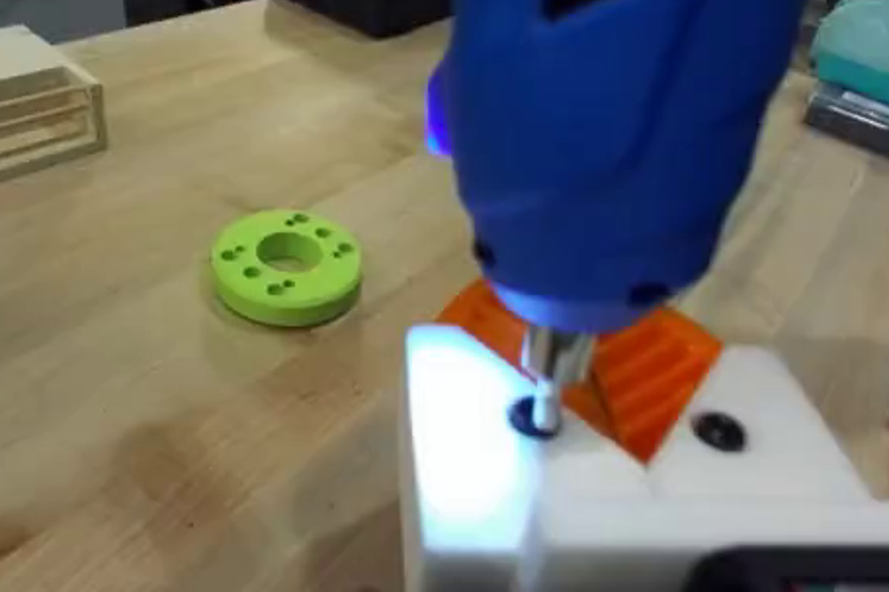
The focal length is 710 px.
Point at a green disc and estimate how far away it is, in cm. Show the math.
Location: (288, 256)
Endpoints: (213, 267), (360, 267)
Size in the image = 360 - 213 = 147 px
Actual size ~ 8.3 cm
Depth = focal length * actual size / size in the image = 710 * 8.3 / 147 = 40.1 cm
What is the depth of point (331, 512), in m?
0.311
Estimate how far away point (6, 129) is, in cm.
46.8
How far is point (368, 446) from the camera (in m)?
0.340
